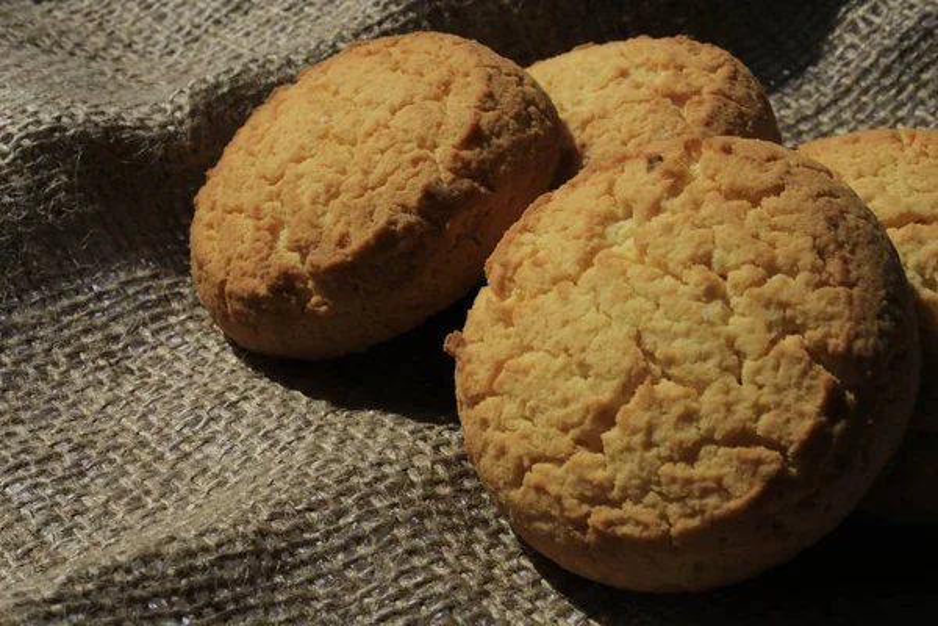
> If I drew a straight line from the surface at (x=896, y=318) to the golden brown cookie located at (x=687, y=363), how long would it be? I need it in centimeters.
Around 3.0 cm
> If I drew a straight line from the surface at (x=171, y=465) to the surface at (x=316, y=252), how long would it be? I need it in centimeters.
Around 4.2 cm
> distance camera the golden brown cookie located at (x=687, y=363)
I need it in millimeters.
Around 228 mm
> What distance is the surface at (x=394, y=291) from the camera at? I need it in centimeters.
Around 26.1 cm
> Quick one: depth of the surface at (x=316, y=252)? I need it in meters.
Around 0.263 m
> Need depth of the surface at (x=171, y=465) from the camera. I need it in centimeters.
Around 26.8 cm
